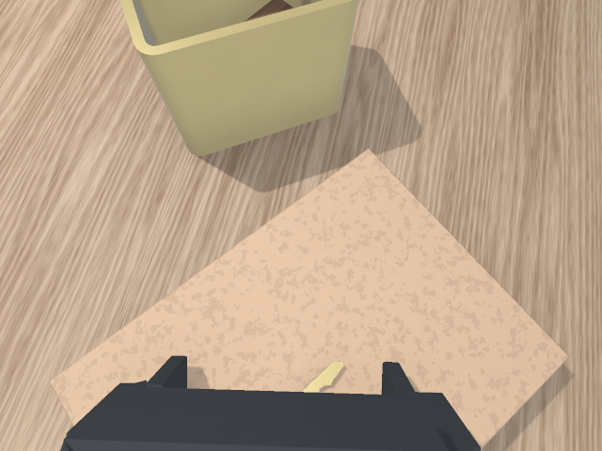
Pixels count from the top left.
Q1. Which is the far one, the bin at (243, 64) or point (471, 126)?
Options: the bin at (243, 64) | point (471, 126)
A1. point (471, 126)

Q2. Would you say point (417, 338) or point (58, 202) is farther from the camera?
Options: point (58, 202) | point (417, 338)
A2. point (58, 202)

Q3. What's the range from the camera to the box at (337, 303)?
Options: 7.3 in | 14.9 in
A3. 7.3 in

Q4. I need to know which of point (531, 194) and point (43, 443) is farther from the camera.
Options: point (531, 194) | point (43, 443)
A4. point (531, 194)

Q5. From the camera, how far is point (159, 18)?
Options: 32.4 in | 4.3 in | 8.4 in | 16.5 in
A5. 8.4 in

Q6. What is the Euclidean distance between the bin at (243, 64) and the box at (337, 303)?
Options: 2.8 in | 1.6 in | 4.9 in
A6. 4.9 in

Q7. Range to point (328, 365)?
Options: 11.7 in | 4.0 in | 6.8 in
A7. 6.8 in

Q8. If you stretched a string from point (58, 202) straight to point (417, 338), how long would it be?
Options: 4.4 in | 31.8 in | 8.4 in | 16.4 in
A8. 8.4 in

